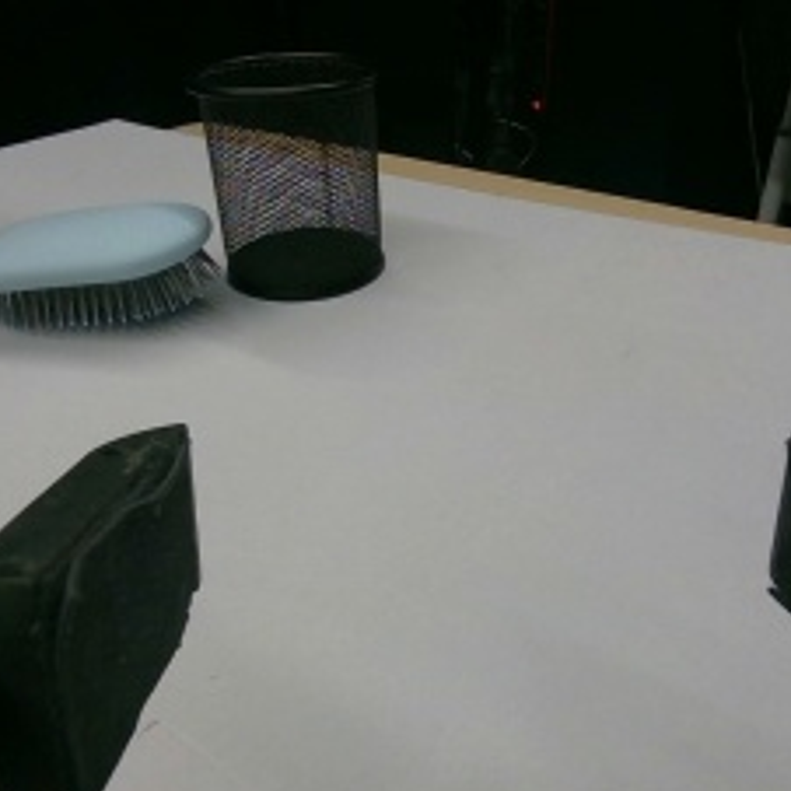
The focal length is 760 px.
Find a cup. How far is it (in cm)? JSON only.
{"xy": [281, 99], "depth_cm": 31.5}
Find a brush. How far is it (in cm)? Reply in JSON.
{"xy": [96, 267], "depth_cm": 32.7}
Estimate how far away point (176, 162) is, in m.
0.567
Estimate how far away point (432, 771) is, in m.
0.173
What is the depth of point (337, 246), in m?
0.363
